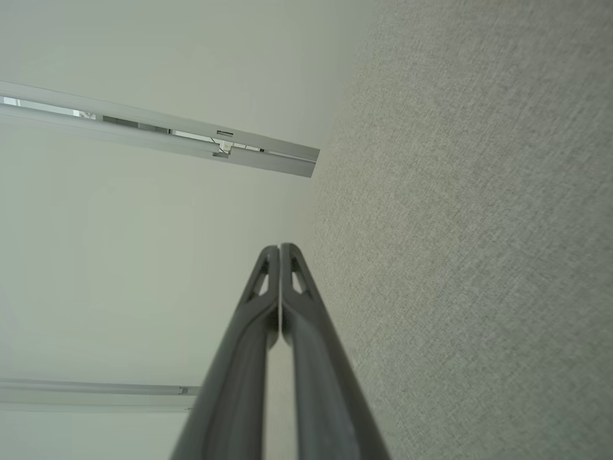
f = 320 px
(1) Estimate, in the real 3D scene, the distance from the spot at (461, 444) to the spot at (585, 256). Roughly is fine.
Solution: 11cm
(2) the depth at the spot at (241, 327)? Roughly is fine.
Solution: 7cm
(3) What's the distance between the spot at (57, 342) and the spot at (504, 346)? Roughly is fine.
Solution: 122cm
